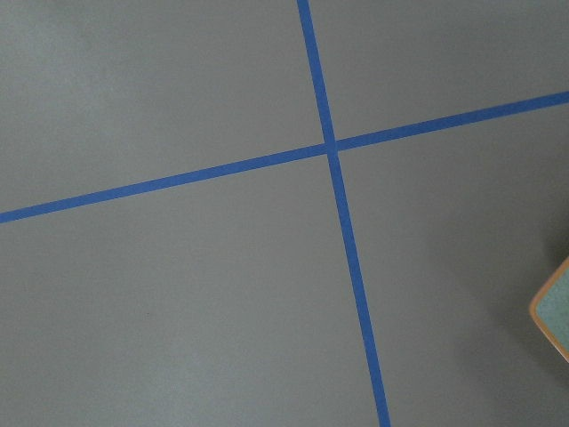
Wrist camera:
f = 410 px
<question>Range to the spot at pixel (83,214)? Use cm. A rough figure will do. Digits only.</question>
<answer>42</answer>
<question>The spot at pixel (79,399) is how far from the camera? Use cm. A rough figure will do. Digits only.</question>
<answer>43</answer>
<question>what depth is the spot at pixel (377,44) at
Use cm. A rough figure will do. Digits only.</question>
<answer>38</answer>
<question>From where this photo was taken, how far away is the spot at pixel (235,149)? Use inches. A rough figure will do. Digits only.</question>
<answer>16</answer>
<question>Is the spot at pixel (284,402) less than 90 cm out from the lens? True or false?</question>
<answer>true</answer>
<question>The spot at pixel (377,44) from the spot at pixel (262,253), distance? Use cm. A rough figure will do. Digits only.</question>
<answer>22</answer>
